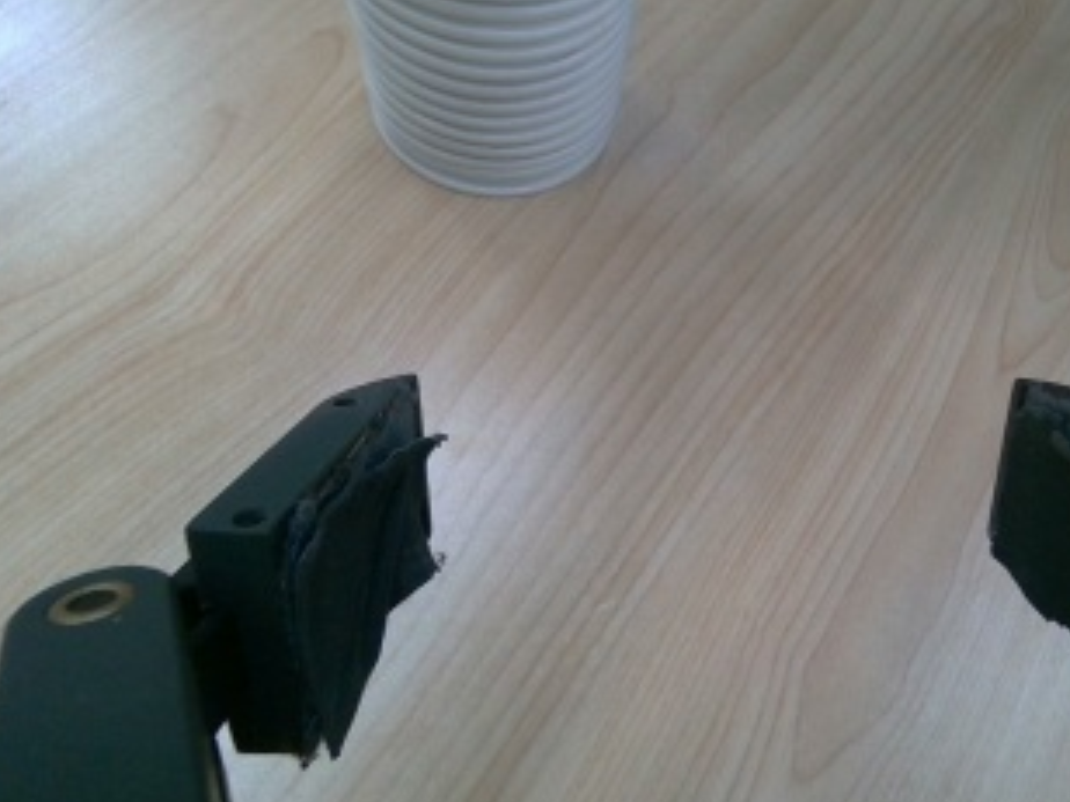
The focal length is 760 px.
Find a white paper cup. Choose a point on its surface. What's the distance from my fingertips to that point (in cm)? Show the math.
Where the fingertips would meet: pixel (700, 460), depth ≈ 11.4 cm
White paper cup: pixel (495, 67), depth ≈ 17.2 cm
Ahead = object depth - fingertip depth = 17.2 - 11.4 = 5.8 cm
Right of the fingertips ≈ -4.2 cm
Down from the fingertips ≈ -8.6 cm
Straight-line distance = √(ahead² + right² + down²) = √(5.8² + (-4.2)² + (-8.6)²) = 11.2 cm
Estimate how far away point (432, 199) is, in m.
0.210
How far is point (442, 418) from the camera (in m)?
0.186
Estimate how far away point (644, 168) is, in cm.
22.5
